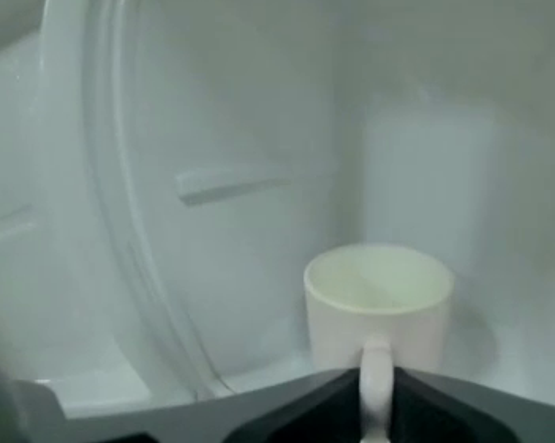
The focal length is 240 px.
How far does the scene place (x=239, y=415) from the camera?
0.066 m

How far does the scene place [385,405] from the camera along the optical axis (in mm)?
76

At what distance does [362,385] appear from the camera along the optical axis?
0.269 feet

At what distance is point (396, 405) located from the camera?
2.94 inches

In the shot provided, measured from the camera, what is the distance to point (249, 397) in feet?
0.253

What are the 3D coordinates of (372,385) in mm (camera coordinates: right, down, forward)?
(35, 68, 80)

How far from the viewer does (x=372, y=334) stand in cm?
9.9

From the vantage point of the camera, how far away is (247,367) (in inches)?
7.78

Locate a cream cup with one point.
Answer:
[378, 299]

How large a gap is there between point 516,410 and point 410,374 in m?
0.047

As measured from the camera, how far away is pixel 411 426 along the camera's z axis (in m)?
0.060

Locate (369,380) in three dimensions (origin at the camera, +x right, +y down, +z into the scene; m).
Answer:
(0.034, 0.067, 0.081)

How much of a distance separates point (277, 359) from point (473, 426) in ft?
0.599
